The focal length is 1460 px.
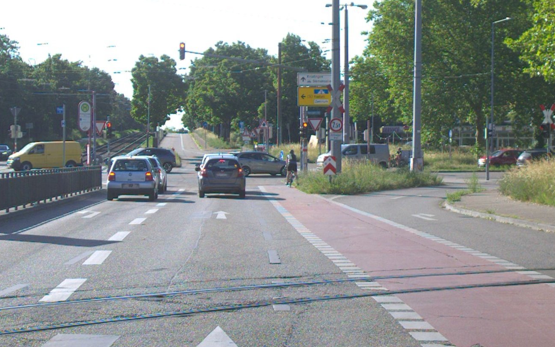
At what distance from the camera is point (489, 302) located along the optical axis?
14.6 metres

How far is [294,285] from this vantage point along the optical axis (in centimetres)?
1606

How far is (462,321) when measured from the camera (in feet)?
42.1

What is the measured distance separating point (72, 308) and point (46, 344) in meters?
2.44

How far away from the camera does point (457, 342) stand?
37.8ft

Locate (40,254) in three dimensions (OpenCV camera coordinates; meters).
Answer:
(-3.49, 1.18, 21.42)

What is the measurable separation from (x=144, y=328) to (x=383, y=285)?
456 centimetres

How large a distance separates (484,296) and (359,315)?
2364 mm

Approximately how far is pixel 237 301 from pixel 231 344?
309 centimetres

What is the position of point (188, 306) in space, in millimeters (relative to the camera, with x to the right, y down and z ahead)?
(-851, 1257, 13864)

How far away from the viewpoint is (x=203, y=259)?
67.0 ft

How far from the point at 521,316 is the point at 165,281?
15.5 ft

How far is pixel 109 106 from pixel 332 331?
49.3 metres

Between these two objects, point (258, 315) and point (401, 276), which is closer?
point (258, 315)

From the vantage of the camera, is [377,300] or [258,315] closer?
[258,315]

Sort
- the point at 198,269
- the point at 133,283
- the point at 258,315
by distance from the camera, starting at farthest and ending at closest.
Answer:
1. the point at 198,269
2. the point at 133,283
3. the point at 258,315

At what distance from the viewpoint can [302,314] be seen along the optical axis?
13.3 metres

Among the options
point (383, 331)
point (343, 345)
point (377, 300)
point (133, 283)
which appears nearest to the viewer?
point (343, 345)

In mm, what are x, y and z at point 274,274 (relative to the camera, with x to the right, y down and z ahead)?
(-38, 1211, 17634)

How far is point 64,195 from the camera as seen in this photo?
43048 mm

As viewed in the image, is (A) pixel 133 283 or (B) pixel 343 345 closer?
(B) pixel 343 345

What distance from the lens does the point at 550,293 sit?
15481mm

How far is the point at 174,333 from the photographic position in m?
11.9
